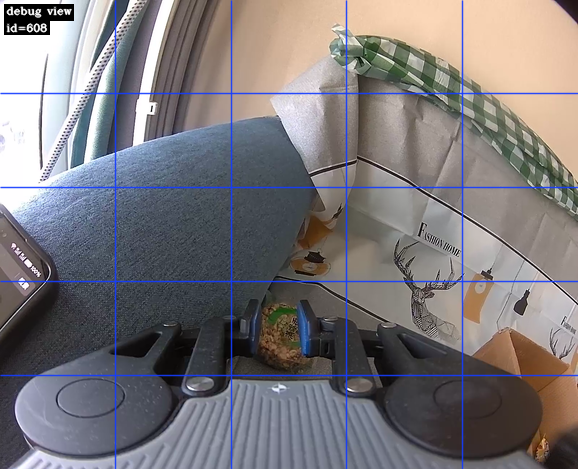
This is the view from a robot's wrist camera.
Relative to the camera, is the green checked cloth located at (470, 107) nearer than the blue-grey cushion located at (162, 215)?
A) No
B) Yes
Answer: A
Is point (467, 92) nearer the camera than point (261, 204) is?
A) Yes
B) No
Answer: B
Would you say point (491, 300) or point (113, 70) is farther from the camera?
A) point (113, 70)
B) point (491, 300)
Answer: B
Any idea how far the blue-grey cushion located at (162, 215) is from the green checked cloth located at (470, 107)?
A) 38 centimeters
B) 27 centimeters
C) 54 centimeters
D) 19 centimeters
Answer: C
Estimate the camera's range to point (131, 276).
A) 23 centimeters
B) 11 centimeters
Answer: B
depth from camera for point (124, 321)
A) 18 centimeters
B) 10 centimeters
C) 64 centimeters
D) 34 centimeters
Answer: B
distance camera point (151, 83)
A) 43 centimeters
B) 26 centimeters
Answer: A
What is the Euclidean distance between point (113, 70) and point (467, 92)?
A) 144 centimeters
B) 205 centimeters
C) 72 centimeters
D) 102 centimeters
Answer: C
